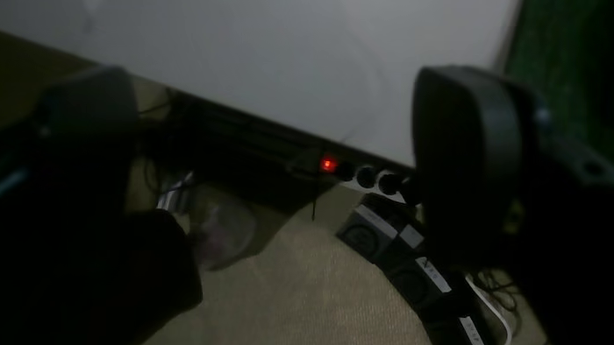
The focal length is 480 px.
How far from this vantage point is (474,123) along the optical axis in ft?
0.260

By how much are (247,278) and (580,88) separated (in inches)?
35.55

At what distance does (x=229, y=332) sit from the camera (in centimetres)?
105.5

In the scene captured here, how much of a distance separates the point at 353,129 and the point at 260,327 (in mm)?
893

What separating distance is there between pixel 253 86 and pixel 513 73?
0.379ft

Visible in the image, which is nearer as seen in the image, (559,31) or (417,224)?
(559,31)

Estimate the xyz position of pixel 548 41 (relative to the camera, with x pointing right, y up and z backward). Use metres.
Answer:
(0.099, 0.054, -0.196)

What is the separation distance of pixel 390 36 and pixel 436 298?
2.578 ft

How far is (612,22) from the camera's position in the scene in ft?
0.623

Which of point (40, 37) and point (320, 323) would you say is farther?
point (320, 323)

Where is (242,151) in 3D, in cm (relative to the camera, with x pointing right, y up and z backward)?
(-12.5, 4.3, -91.2)

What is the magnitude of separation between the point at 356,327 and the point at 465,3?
0.871 m

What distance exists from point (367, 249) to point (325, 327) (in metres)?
0.201

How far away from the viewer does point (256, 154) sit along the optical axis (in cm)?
90.8

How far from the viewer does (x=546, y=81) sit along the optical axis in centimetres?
19.8

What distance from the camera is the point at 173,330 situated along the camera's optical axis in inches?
42.85

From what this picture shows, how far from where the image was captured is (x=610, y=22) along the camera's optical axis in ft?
0.623

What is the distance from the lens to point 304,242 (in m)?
0.989

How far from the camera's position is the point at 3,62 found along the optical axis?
98.6 cm

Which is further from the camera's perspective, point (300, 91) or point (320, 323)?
point (320, 323)

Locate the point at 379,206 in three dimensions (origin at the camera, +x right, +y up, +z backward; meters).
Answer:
(0.133, -0.060, -0.905)
